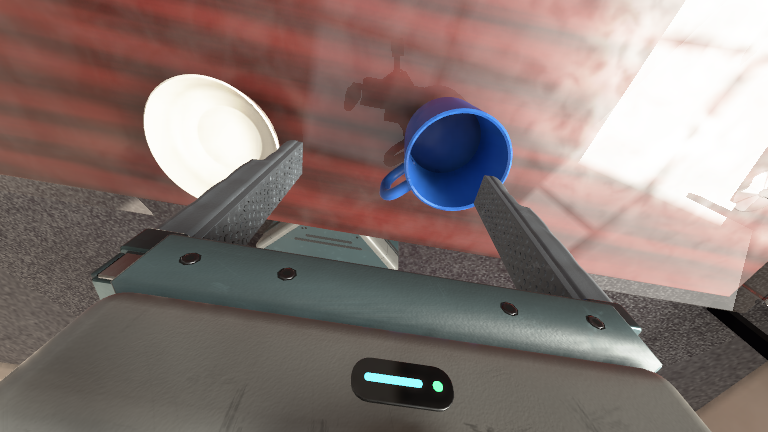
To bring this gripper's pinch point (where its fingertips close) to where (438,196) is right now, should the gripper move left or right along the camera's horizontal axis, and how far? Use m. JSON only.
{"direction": "right", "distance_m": 0.047}

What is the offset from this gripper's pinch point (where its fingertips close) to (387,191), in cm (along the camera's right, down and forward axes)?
(-0.2, 0.7, 6.7)

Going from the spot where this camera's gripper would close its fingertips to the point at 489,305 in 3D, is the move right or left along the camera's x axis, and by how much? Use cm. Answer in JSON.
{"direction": "right", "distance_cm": 2.2}

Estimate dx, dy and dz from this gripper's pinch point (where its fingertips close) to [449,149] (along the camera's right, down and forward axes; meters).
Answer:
(0.067, -0.043, 0.109)

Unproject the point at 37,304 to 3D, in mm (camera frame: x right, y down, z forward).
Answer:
(-2032, 519, 1669)

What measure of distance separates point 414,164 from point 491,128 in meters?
0.086

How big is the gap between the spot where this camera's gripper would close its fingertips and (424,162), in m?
0.129

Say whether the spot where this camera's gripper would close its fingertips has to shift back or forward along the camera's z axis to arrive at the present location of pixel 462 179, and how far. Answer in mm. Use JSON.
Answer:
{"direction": "forward", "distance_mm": 96}

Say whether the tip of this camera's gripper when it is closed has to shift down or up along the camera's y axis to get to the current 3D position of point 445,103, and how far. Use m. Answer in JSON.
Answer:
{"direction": "up", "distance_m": 0.069}

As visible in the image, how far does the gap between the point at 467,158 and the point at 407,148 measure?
11.3 cm

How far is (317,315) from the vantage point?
6.4 cm

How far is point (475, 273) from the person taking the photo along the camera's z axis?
1417mm

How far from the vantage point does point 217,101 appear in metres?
0.297

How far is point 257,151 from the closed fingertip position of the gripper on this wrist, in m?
0.196

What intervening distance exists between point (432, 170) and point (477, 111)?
115mm

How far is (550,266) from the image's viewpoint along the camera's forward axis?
0.382 ft

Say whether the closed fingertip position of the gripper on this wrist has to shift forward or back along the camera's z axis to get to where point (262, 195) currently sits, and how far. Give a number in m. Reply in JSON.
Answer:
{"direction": "back", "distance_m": 0.066}

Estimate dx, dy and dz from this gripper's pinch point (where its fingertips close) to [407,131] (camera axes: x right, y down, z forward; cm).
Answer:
(1.7, -5.3, 7.5)

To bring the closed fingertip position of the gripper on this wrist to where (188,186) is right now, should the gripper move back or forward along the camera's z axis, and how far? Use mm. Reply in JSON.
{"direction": "forward", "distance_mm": 112}

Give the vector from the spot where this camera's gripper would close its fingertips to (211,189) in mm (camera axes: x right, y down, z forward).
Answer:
(-79, 19, -85)
